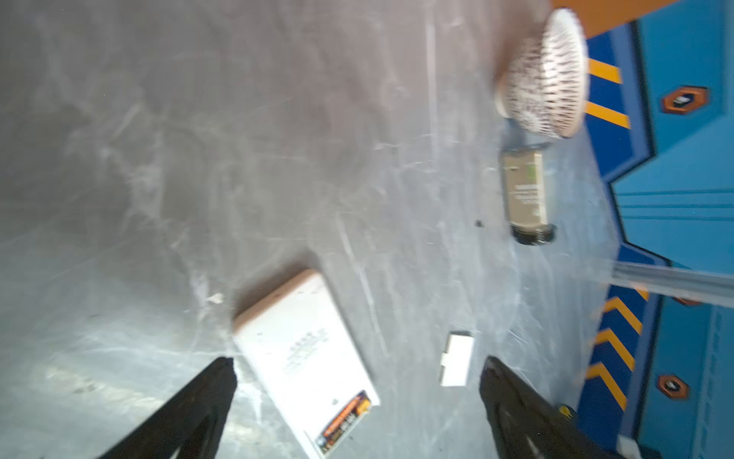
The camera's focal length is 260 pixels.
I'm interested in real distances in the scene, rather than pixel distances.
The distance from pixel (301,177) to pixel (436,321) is 191 mm.
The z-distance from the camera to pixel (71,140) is 115 mm.
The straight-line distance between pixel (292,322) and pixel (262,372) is 31 mm.
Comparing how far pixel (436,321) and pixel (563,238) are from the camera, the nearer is pixel (436,321).
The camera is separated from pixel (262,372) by 154 mm.
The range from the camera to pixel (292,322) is 160 mm.
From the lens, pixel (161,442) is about 61 mm away.
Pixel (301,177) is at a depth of 175 mm.
